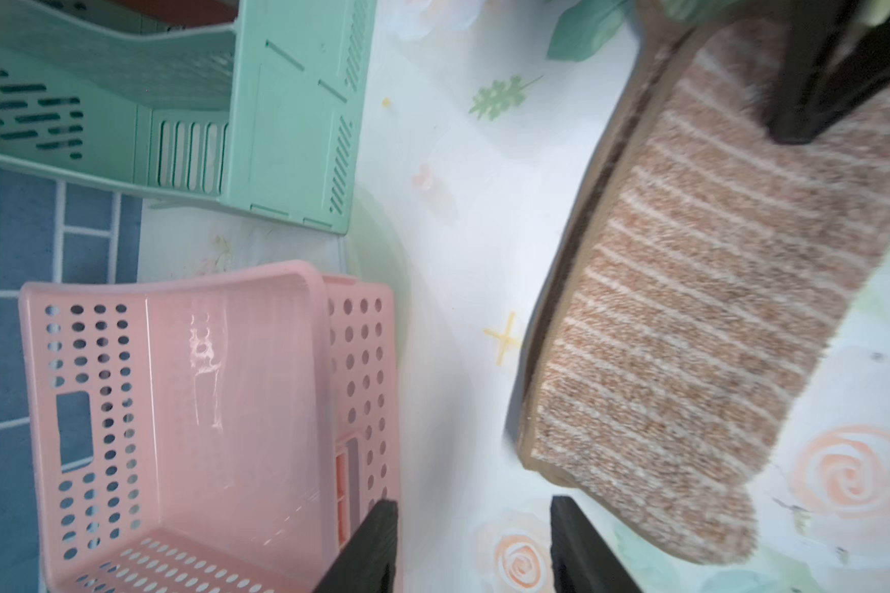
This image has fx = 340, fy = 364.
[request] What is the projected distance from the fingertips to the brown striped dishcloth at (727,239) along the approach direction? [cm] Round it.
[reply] 10 cm.
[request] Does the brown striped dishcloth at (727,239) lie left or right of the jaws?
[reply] Right.
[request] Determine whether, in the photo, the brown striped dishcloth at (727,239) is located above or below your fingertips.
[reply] Above.
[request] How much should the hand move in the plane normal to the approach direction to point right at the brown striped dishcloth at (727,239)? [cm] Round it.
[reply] Right by 13 cm and up by 4 cm.
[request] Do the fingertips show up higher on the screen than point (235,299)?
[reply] No.
